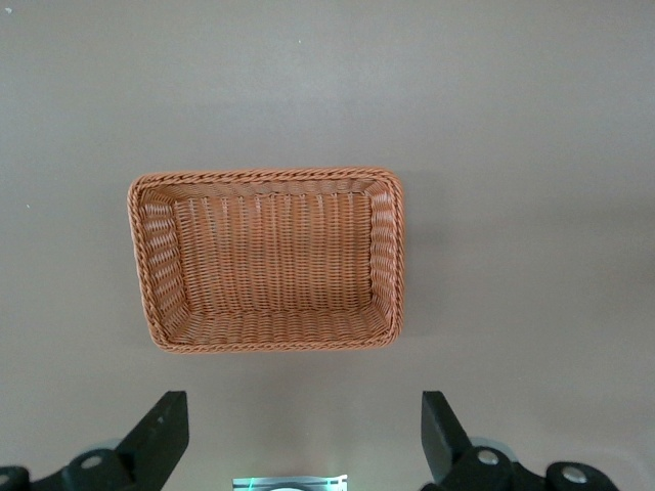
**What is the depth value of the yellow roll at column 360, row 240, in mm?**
I don't see any yellow roll in this image.

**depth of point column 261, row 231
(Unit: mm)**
554 millimeters

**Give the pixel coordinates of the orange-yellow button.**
I don't see an orange-yellow button.

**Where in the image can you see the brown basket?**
column 394, row 256

